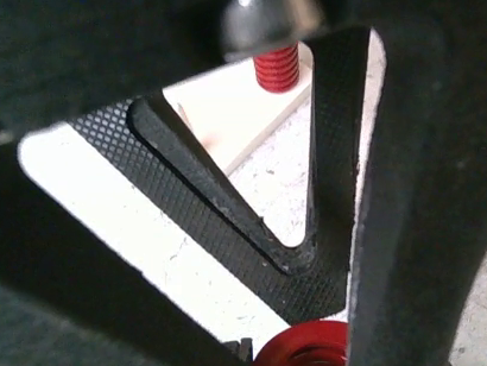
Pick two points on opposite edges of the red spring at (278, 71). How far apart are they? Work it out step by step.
Real span ≈ 2.9 cm
Edges: (256, 78), (299, 65)
Apparent span = √((299 − 256)² + (78 − 65)²) = 45 px
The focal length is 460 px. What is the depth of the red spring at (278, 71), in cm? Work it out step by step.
Distance = focal length × real span / apparent span = 460 × 2.9 / 45 = 29.6 cm
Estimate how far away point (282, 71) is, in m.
0.297
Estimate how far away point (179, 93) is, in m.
0.315
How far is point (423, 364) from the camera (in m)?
0.052
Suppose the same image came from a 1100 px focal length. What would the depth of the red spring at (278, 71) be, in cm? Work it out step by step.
Distance = focal length × real span / apparent span = 1100 × 2.9 / 45 = 70.9 cm
